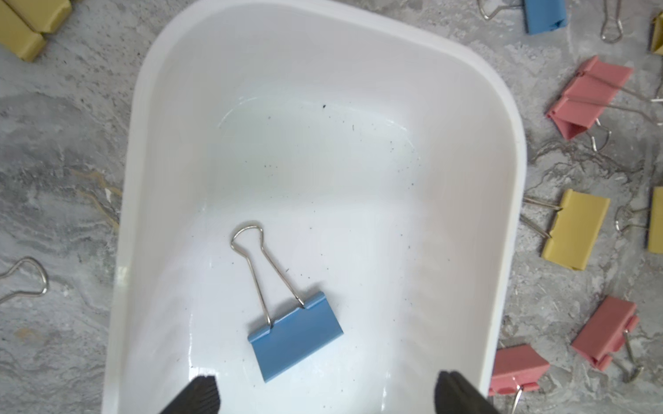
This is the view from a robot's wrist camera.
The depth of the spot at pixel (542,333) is 23.1 cm.
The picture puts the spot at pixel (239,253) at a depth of 16.7 cm.
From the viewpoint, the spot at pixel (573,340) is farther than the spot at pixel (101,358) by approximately 8.1 cm.
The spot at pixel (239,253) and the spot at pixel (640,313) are 33.3 cm apart.
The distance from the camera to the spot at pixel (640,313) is 25.5 cm.
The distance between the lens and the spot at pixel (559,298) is 23.2 cm.
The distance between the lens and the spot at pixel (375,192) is 18.6 cm.
